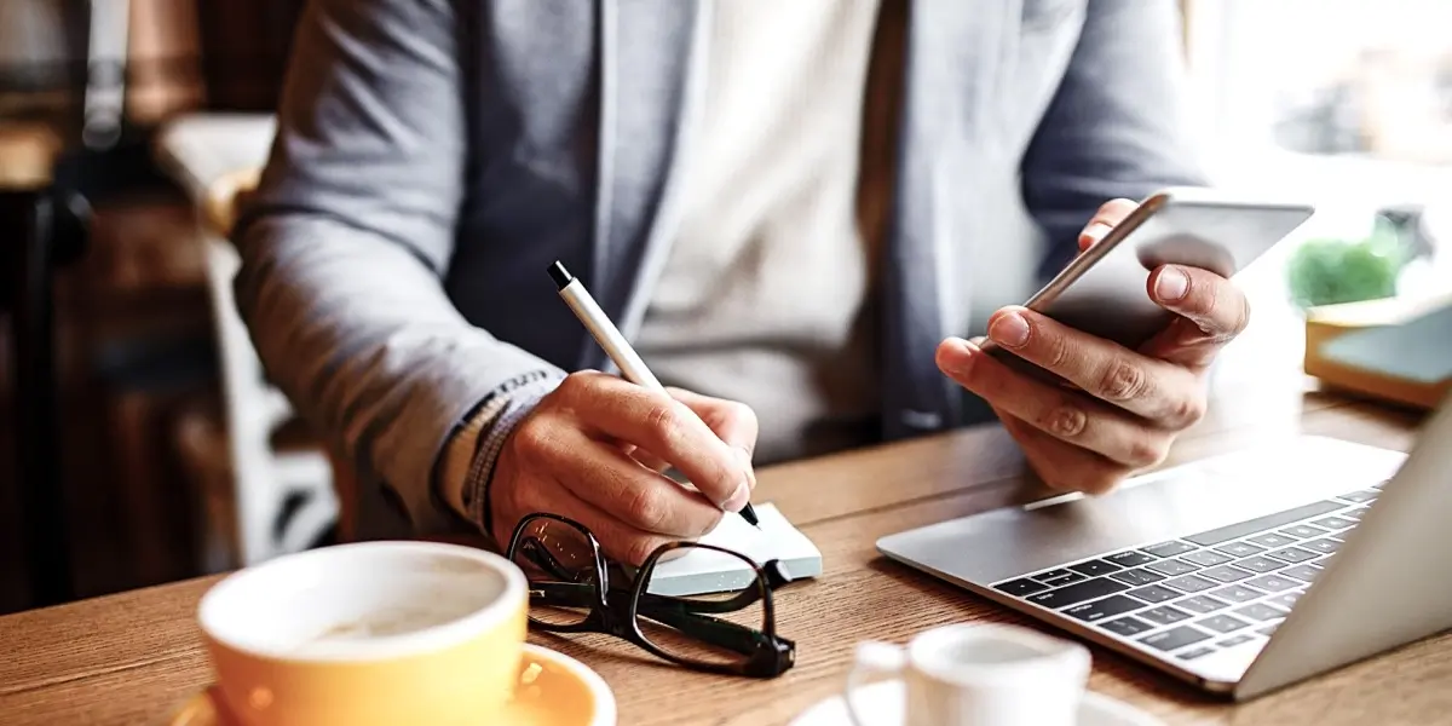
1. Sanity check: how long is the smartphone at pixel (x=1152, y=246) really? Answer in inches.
5.8 in
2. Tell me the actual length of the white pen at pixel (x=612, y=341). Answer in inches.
5.4 in
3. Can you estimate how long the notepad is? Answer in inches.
2.7 in
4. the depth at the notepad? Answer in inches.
31.9 in
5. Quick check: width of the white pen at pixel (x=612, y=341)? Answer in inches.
0.4 in
